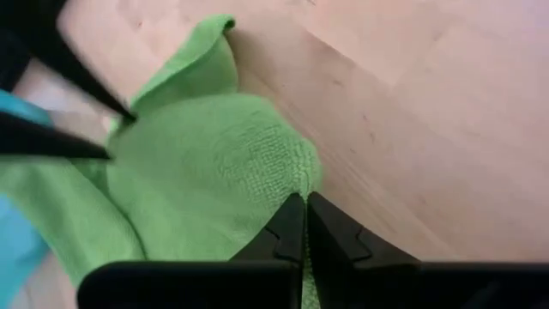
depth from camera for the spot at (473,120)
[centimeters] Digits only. 14.1
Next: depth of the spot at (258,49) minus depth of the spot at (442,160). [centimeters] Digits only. 6.8
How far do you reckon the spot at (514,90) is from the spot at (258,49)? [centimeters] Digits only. 15.9
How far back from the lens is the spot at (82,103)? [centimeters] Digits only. 31.3
